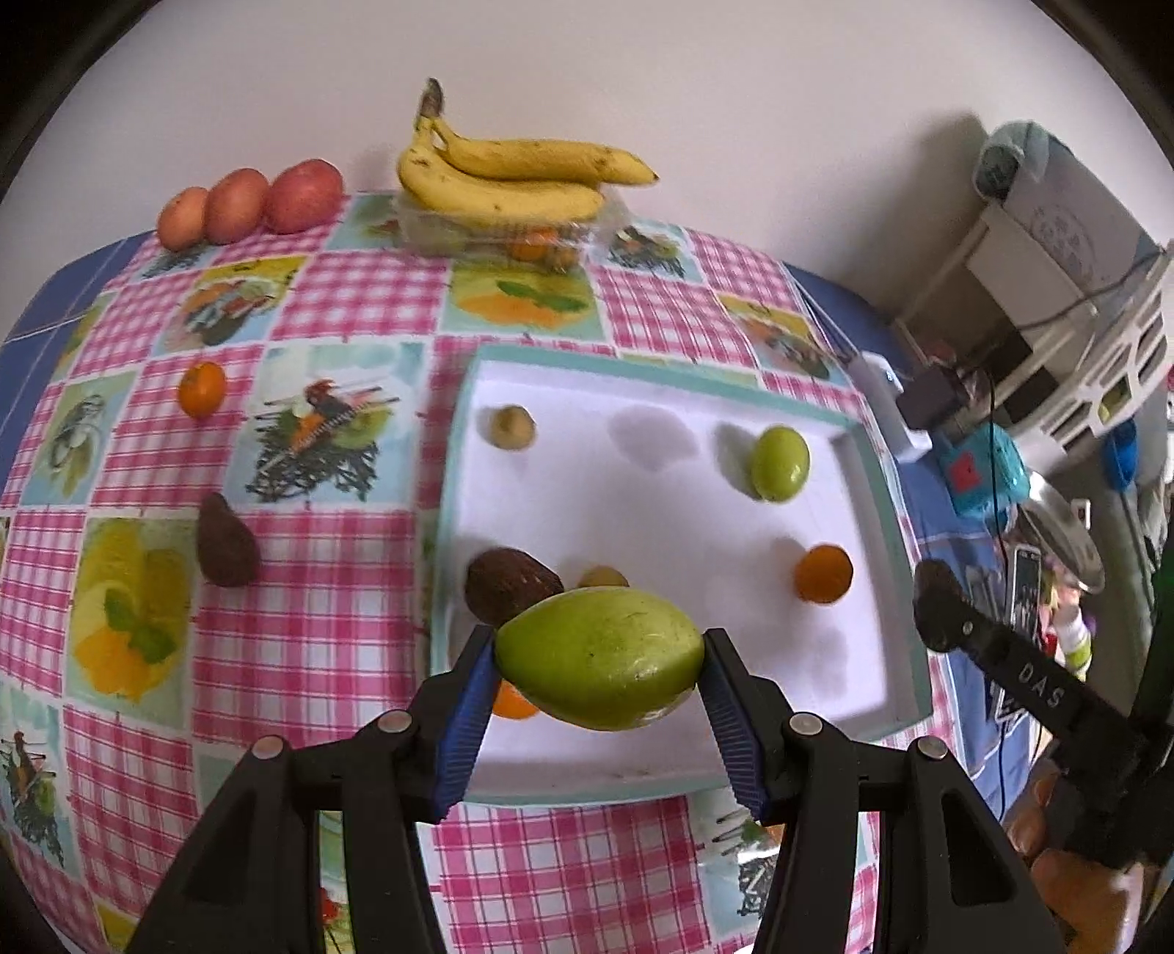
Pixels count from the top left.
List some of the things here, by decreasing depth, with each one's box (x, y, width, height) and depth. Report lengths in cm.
- white power strip: [847, 352, 86, 111]; 37.0 cm
- clear plastic container: [398, 191, 233, 81]; 30.1 cm
- yellow banana: [434, 116, 224, 69]; 27.9 cm
- red apple: [264, 159, 80, 74]; 25.9 cm
- green lime: [750, 426, 60, 77]; 25.1 cm
- white tray: [431, 345, 501, 459]; 24.9 cm
- yellow banana: [397, 118, 207, 108]; 24.2 cm
- orange fruit: [793, 544, 60, 61]; 23.3 cm
- small tan fruit: [490, 405, 46, 46]; 22.4 cm
- small tan fruit: [578, 565, 52, 24]; 20.4 cm
- orange fruit: [492, 680, 47, 40]; 16.3 cm

